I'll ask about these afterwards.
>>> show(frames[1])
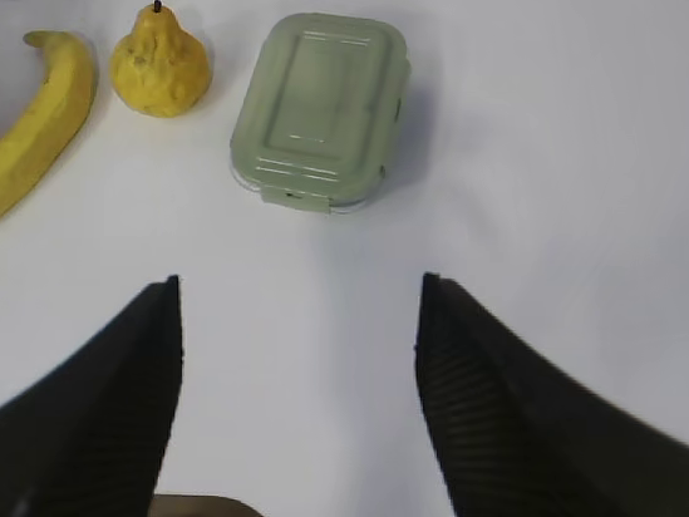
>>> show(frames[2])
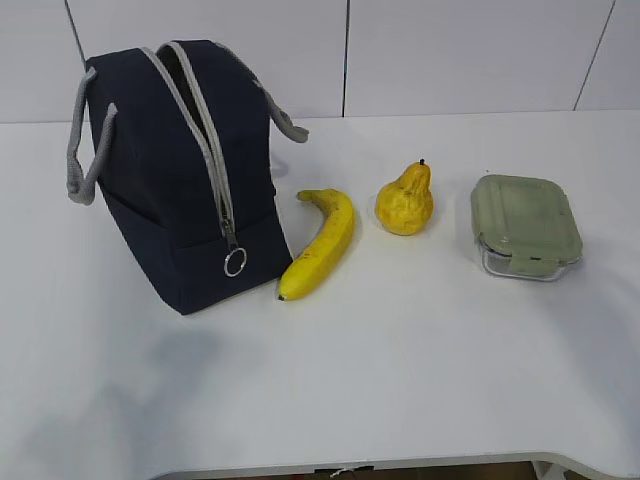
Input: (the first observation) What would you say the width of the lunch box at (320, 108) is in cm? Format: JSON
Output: {"value_cm": 10.7}
